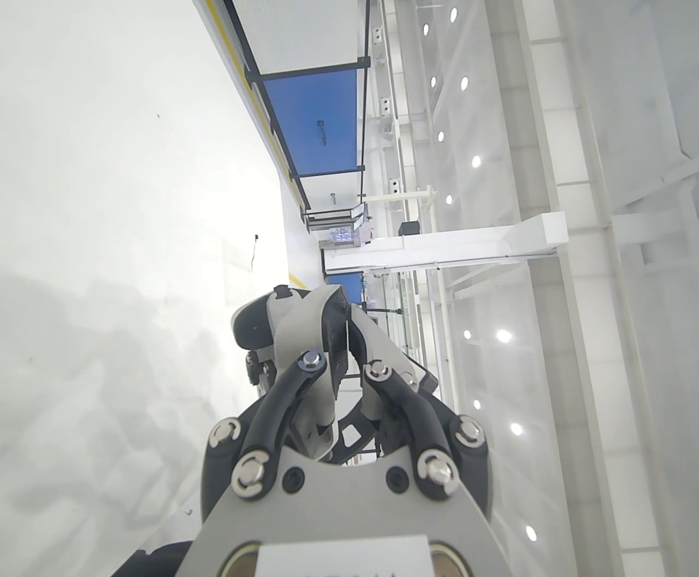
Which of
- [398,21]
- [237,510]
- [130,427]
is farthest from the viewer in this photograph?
[398,21]

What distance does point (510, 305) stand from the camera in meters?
3.381

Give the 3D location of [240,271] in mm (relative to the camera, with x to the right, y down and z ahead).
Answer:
(-168, -53, 396)

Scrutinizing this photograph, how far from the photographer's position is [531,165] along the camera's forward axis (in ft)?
9.912

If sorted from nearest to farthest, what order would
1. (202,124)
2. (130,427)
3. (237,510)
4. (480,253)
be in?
(237,510), (130,427), (202,124), (480,253)

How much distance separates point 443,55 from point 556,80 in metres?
2.138

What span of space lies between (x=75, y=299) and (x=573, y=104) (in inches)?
161.83

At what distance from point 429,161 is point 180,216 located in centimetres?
537.9

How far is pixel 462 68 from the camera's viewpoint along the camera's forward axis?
3.599 meters

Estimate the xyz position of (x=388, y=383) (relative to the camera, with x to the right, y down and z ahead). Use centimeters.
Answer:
(1.4, 2.7, 8.2)

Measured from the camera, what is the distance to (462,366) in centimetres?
441.0

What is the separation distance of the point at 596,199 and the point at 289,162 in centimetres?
338.1

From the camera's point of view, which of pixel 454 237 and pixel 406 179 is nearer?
pixel 454 237

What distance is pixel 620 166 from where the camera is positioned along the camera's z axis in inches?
88.04

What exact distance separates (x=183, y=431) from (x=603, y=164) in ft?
12.373

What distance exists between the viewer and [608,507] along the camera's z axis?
2148 mm

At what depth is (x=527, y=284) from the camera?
123.05 inches

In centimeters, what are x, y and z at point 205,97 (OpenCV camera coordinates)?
(-18.6, -27.6, 32.4)

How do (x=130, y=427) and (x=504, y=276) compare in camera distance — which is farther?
(x=504, y=276)

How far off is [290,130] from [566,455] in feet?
15.288

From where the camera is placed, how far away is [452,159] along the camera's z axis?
3993 millimetres

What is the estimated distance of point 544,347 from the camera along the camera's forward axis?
2.963 meters

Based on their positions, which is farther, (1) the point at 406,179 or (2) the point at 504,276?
(1) the point at 406,179
